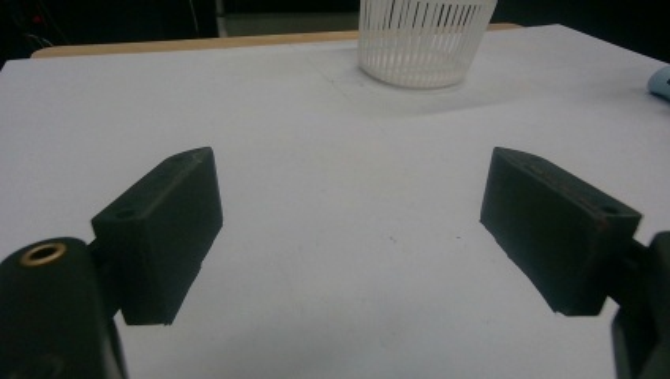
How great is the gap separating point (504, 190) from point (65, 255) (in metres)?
0.102

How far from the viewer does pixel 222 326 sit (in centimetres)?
14.4

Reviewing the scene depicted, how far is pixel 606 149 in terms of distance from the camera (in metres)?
0.293

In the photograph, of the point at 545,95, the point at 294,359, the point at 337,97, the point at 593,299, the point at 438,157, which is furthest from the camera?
the point at 545,95

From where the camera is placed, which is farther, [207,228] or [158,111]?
[158,111]

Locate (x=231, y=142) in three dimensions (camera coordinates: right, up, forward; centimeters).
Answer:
(-7.5, 3.4, 25.0)

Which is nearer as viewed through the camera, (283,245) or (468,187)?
(283,245)

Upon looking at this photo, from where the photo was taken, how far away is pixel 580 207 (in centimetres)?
7.1

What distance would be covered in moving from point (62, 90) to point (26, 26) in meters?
1.513

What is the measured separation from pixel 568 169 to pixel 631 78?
296mm

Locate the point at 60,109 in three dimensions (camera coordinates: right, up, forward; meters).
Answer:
(-0.213, 0.062, 0.264)

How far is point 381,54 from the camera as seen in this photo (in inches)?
13.31

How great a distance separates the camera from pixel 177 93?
30.1 cm

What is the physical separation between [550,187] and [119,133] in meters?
0.268

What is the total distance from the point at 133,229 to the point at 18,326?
0.021m

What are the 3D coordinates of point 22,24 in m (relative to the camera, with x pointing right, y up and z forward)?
(-1.196, 0.635, 1.311)

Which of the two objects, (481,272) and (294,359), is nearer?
(294,359)

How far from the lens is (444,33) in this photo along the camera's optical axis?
31.5 centimetres

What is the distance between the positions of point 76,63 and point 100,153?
0.171m

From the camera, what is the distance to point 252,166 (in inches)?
9.05

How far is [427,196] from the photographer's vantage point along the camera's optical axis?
0.223 m

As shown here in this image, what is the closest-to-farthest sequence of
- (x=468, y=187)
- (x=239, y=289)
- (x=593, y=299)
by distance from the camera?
(x=593, y=299) < (x=239, y=289) < (x=468, y=187)

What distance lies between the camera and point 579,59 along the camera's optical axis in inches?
18.88
